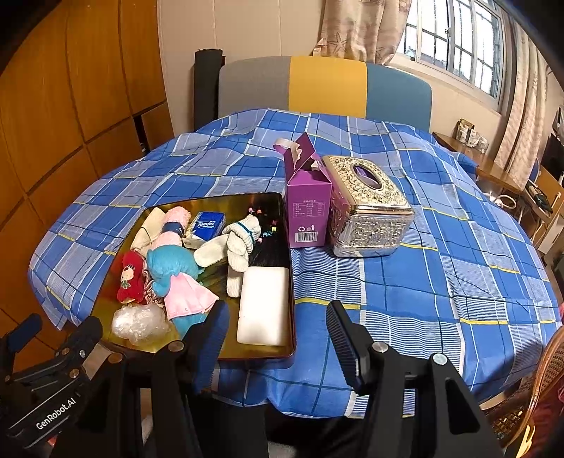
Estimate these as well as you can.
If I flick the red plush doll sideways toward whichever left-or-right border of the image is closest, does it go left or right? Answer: Left.
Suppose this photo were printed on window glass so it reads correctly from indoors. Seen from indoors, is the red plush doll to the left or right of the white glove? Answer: Left.
